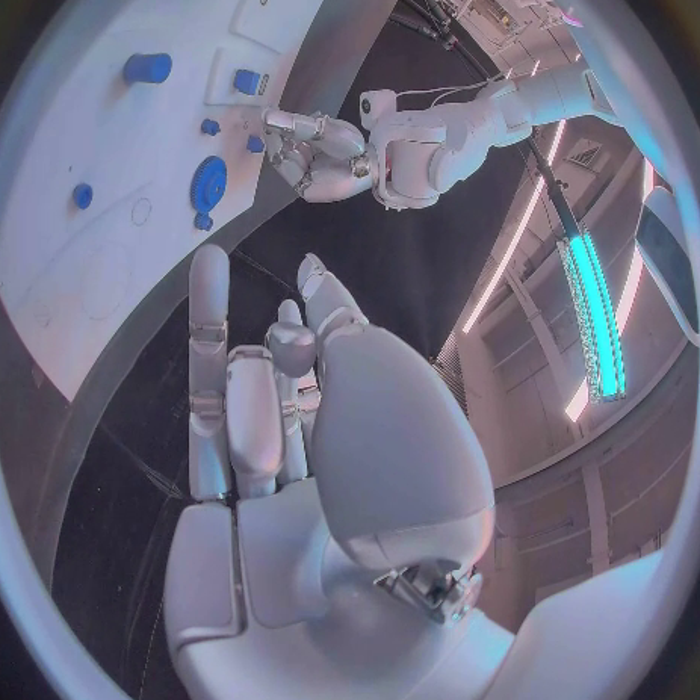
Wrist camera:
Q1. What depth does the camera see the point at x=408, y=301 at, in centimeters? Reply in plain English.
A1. The estimated depth of the point at x=408, y=301 from the camera is 112.7 cm.

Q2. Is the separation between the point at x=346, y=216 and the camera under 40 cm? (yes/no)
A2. no

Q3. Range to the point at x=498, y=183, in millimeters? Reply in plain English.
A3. From the lens, the point at x=498, y=183 is about 836 mm away.

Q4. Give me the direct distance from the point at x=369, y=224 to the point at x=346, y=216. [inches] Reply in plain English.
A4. The direct distance between the point at x=369, y=224 and the point at x=346, y=216 works out to 4.5 in.

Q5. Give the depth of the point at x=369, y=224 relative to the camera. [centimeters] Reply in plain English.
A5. In camera coordinates, the point at x=369, y=224 has a depth of 92.6 cm.

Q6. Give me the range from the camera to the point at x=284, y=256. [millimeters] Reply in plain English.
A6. In this image, the depth of the point at x=284, y=256 is roughly 955 mm.

